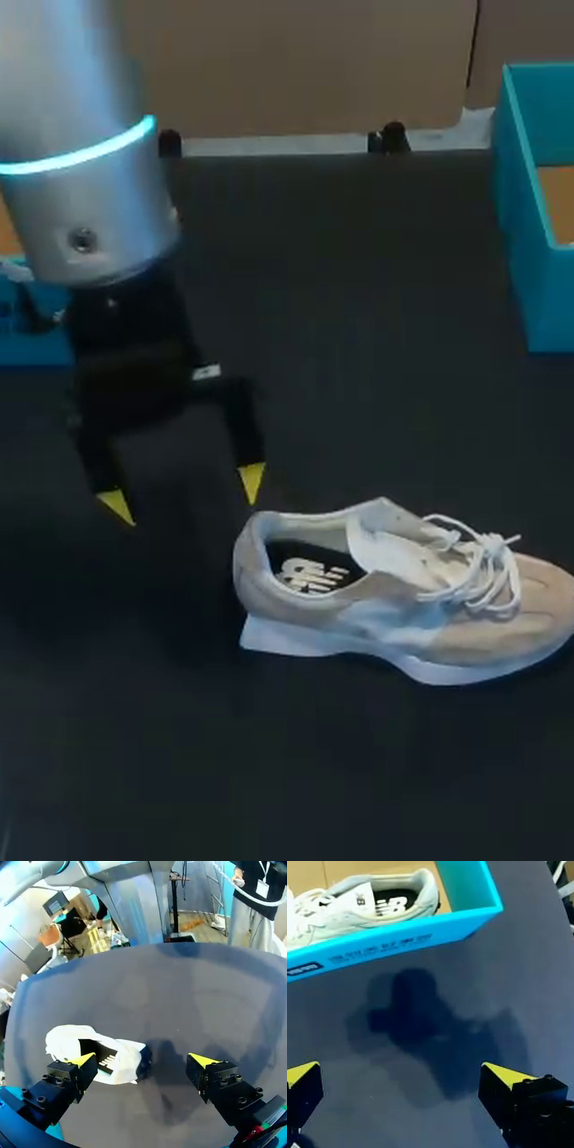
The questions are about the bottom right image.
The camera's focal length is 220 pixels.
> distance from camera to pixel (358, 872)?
13.0 in
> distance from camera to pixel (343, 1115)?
13.5 in
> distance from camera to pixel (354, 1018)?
13.5 in
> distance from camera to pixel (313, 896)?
9.2 in
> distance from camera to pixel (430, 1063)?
14.7 in
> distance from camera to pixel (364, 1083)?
13.8 in
